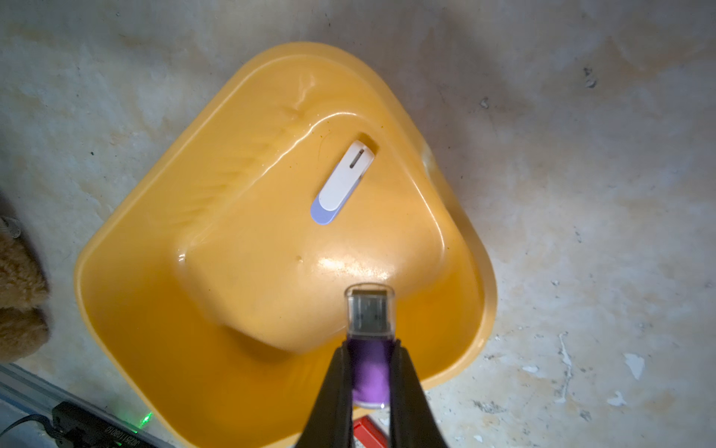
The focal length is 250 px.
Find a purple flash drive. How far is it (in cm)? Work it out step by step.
Position in the image: (370, 310)
Opposite edges: (348, 346), (393, 345)
Span in the image = √((393 − 348)² + (346 − 345)²) = 45 px
Physical span ≈ 1.4 cm
Depth = focal length × physical span ÷ span in the image = 250 × 1.4 ÷ 45 = 7.8 cm
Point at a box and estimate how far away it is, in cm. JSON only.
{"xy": [232, 252], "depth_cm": 20.4}
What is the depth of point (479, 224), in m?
0.17
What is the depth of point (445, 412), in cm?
20.6
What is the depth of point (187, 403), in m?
0.17
